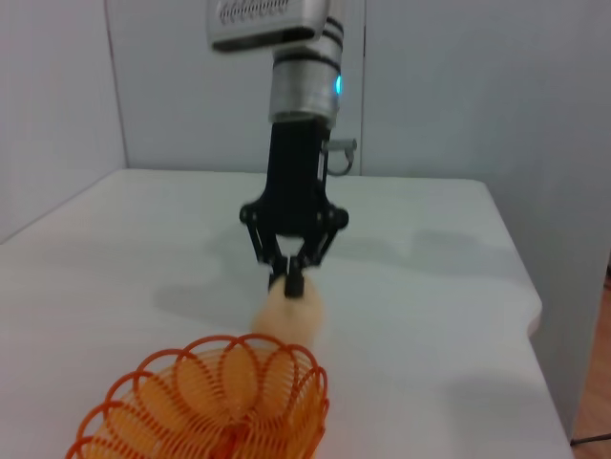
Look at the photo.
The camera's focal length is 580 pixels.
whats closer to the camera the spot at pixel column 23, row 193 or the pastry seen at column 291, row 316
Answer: The pastry seen at column 291, row 316, it seems.
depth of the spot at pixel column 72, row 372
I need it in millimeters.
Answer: Roughly 450 millimeters.
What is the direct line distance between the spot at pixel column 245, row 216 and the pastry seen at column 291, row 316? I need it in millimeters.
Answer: My estimate is 89 millimeters.
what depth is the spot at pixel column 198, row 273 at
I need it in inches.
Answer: Its depth is about 23.8 inches.
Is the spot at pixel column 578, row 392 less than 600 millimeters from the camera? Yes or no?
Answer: no
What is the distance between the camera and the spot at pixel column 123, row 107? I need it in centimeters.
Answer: Roughly 89.8 centimeters.
